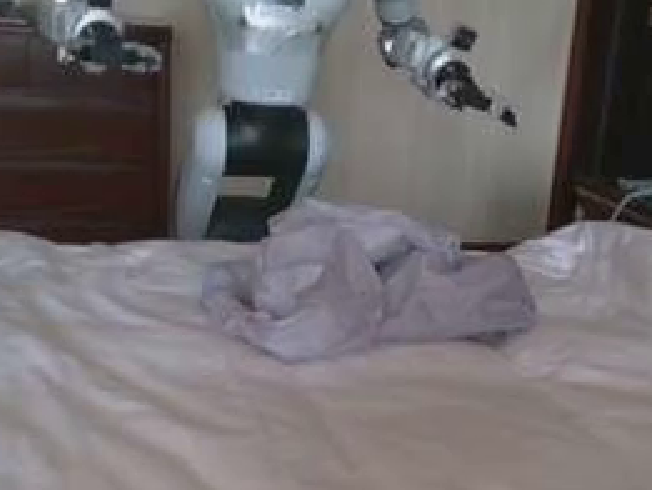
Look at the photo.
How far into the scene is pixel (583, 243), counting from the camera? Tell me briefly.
Estimated at 1.79 metres.
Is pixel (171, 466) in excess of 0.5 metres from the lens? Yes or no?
Yes.
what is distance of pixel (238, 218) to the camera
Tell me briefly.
Roughly 2.17 metres from the viewpoint.
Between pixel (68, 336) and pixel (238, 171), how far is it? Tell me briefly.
Roughly 0.81 metres in a straight line.
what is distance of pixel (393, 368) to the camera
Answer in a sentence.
It's 1.17 metres away.
